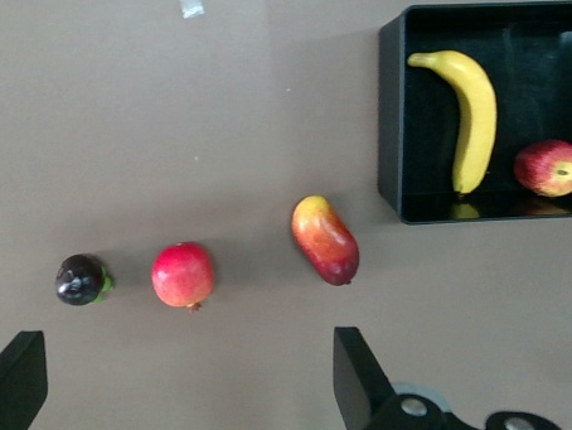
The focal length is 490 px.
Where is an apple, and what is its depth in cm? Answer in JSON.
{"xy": [551, 168], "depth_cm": 59.1}
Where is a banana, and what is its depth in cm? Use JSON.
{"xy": [459, 68], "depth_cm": 58.9}
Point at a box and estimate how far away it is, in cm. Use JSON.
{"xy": [551, 58], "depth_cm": 62.8}
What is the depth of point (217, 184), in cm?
64.0
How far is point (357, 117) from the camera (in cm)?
63.3
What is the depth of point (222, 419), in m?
0.695
